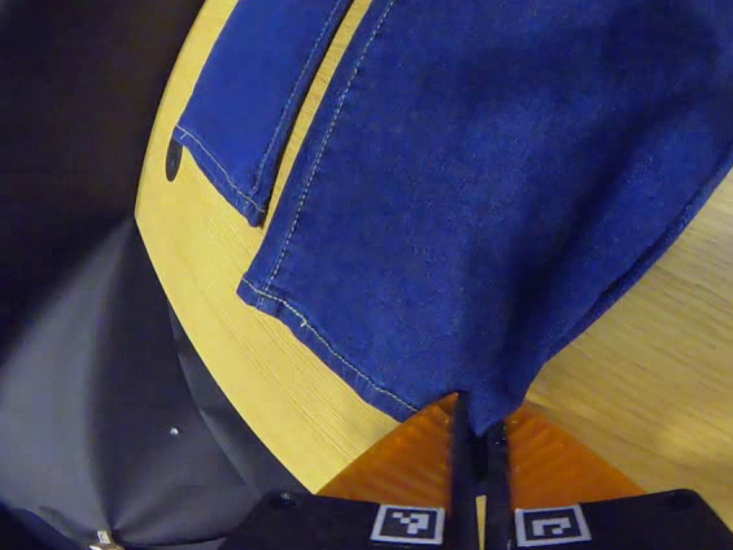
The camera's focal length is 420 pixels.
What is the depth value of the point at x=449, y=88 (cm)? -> around 14.8 centimetres
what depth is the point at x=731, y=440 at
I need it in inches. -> around 3.7 inches
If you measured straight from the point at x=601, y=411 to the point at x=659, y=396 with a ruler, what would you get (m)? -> around 0.023 metres
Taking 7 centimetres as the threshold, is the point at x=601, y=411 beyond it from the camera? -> yes
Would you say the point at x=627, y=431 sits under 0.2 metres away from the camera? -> yes
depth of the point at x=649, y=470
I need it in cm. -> around 11.6 centimetres
